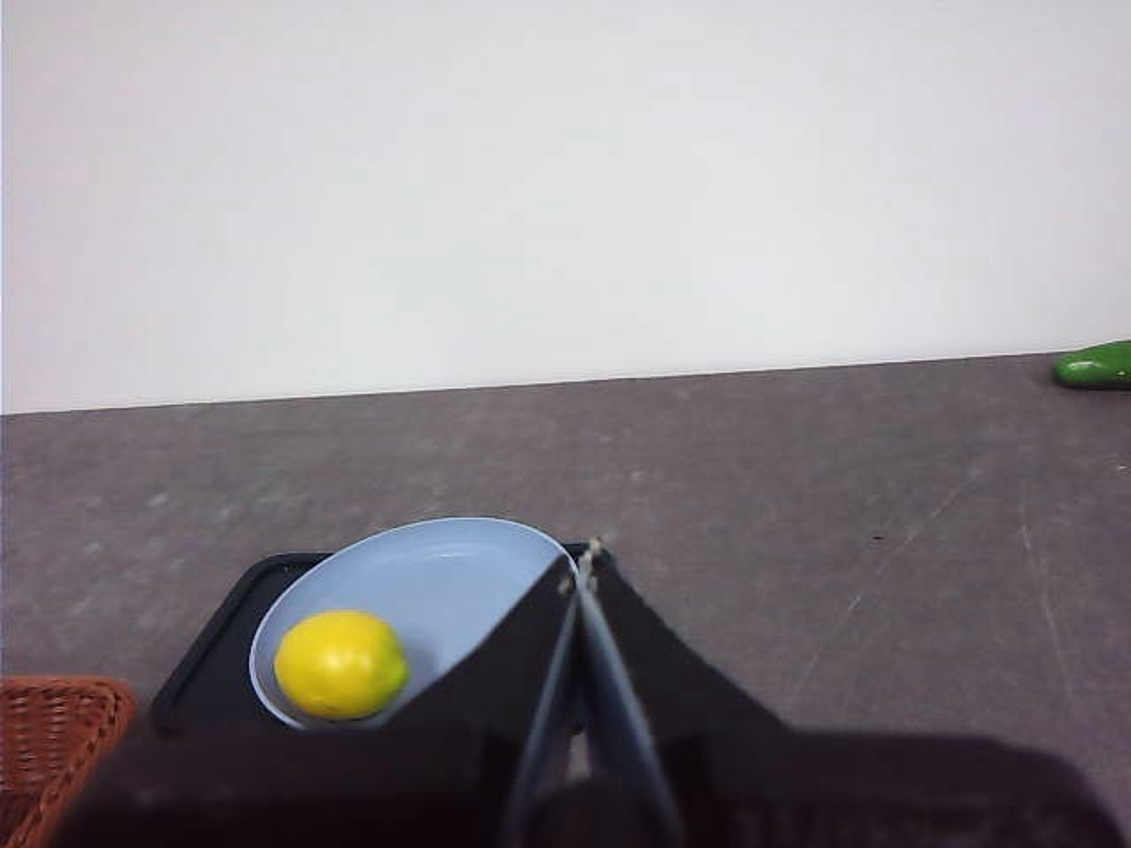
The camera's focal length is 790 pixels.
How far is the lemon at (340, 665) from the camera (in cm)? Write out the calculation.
Real size ≈ 6.6 cm
Edges: (277, 682), (402, 650)
Size in pixels = √((402 − 277)² + (682 − 650)²) = 129 px
Distance from the camera = focal length × real size ÷ size in pixels = 790 × 6.6 ÷ 129 = 40.4 cm
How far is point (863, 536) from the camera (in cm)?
54.9
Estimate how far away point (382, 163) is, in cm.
73.9
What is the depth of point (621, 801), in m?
0.089
